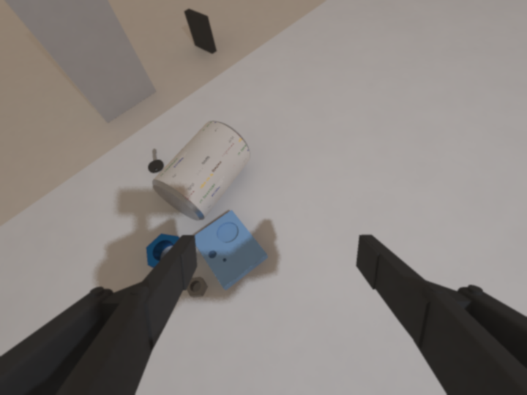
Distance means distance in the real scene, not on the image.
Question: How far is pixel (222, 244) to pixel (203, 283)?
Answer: 0.05 meters

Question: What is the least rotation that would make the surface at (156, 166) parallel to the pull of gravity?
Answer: 89 degrees

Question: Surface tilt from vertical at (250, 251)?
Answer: 90 degrees

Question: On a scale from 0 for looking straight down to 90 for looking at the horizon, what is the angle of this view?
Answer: 31 degrees

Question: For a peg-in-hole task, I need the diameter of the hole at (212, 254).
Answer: 0.01 meters

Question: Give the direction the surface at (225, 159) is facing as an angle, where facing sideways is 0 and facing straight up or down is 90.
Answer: 37 degrees

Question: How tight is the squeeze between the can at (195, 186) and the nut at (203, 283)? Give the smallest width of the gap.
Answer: 0.07 meters

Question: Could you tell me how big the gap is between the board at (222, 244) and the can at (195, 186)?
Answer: 0.01 meters

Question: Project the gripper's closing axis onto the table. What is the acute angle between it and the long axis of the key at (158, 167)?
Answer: 65 degrees

